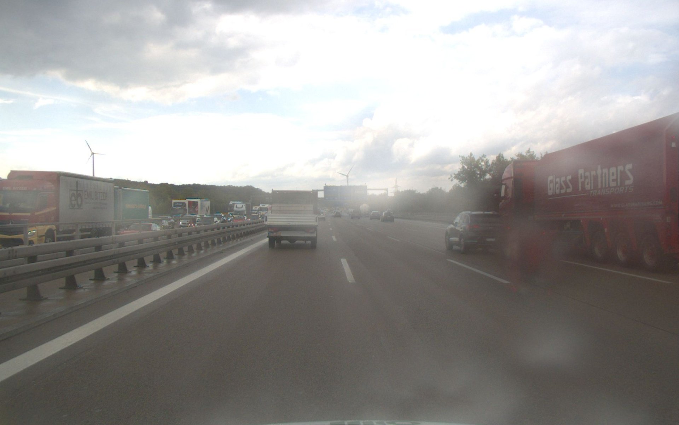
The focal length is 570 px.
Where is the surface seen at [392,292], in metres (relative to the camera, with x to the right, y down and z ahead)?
(0.87, 1.47, 10.66)

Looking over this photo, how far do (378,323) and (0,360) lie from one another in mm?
4350

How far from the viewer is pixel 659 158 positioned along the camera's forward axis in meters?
14.8

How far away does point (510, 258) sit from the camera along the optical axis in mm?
18949

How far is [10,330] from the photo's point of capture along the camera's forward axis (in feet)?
22.1

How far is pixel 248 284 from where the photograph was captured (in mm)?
11510

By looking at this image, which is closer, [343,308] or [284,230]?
[343,308]

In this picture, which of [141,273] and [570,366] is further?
[141,273]

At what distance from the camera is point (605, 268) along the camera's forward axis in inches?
602

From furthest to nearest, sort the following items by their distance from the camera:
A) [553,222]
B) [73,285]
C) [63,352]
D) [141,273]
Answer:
[553,222], [141,273], [73,285], [63,352]

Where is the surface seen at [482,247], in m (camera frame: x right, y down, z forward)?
(4.74, 1.24, 19.68)

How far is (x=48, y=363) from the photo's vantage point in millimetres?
5635

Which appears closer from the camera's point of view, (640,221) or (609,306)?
(609,306)

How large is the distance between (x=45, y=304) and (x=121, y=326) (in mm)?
2061

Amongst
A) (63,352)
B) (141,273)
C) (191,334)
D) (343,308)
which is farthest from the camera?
(141,273)

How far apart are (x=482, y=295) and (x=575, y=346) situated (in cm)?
391

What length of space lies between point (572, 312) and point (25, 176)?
95.6 ft

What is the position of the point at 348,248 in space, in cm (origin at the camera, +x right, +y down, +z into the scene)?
(12, 151, 2286)

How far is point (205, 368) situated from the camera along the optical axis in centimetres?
547

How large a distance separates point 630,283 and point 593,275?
5.12 ft

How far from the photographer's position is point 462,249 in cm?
2295

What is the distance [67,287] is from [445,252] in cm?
1369

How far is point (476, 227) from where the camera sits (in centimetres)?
1963
